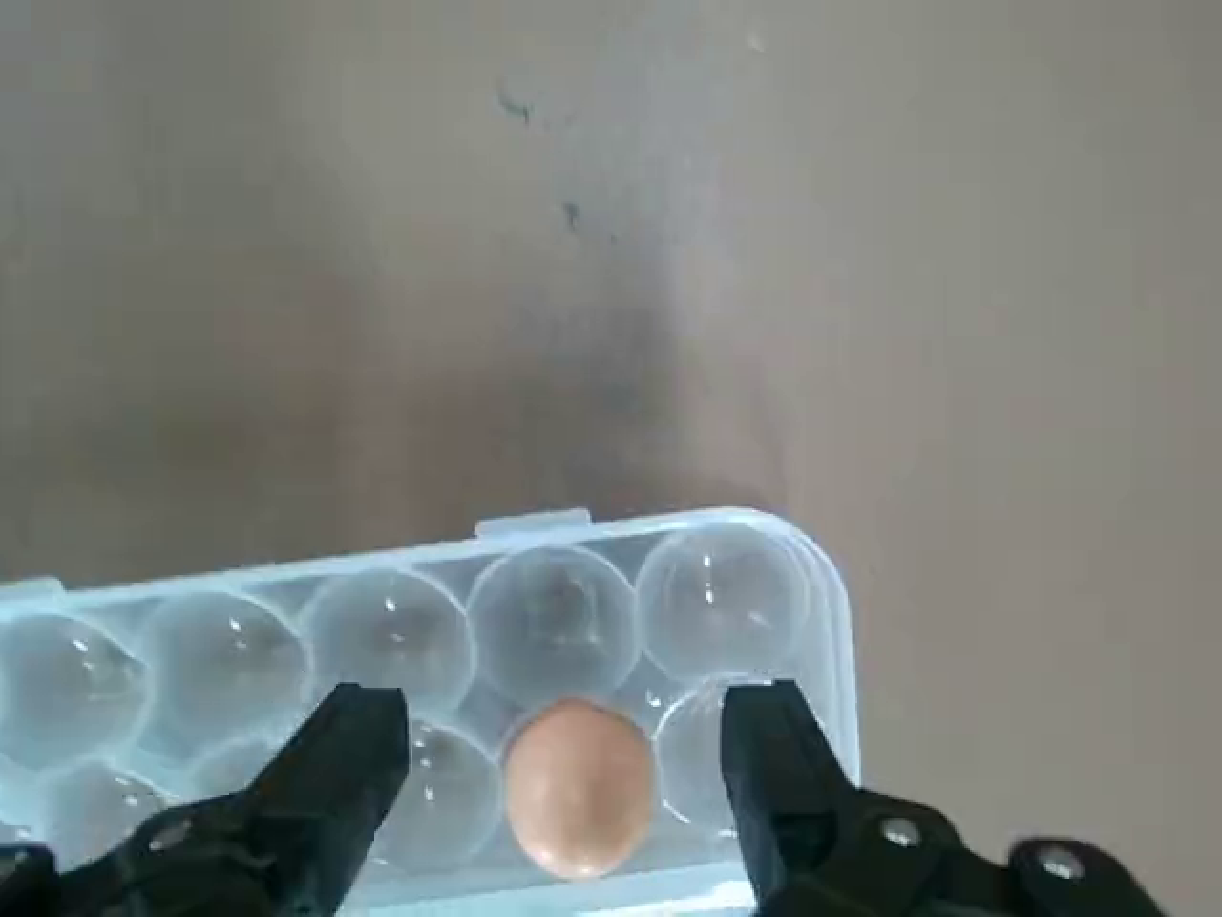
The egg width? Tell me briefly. The real width of the egg is roughly 43 mm.
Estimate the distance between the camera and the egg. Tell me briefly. The camera depth at the egg is 197 mm.
